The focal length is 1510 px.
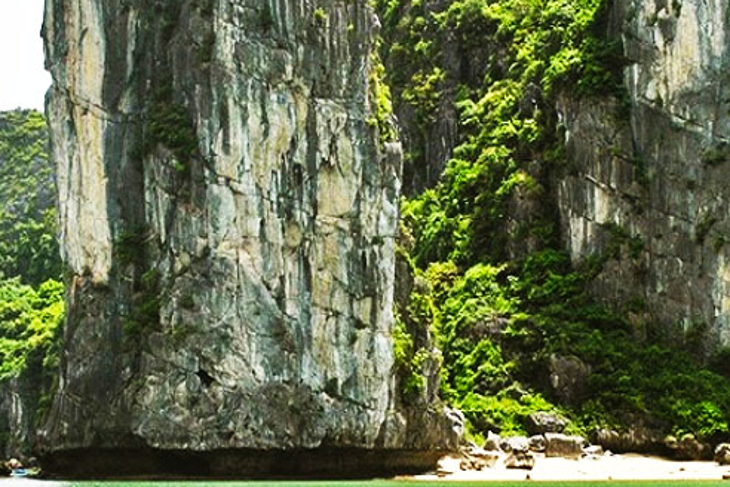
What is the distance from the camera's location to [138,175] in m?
65.2

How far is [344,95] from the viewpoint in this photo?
6326 centimetres

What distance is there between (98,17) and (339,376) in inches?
779

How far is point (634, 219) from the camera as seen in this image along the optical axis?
3071 inches

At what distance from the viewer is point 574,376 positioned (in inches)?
2880

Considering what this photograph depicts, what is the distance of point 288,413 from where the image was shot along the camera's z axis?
197ft

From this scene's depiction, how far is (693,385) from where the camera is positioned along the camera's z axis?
7103 centimetres

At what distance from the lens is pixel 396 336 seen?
64.2m

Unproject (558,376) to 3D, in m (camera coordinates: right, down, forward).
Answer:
(9.41, 6.45, 73.40)

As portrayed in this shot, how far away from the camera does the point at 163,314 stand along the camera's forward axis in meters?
61.2

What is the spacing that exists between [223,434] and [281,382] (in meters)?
3.12

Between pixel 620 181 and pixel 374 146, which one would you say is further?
pixel 620 181

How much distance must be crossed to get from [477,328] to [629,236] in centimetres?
926

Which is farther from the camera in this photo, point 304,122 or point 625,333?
point 625,333

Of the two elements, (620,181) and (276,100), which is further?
(620,181)

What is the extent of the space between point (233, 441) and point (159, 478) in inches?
178

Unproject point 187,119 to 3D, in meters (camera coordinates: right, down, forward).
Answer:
(-7.46, -5.21, 63.44)

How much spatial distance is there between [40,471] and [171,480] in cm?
1120

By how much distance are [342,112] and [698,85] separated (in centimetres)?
2289

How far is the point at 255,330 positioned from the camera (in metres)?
60.9

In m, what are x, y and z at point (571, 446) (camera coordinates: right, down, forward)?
(9.04, 8.85, 66.08)
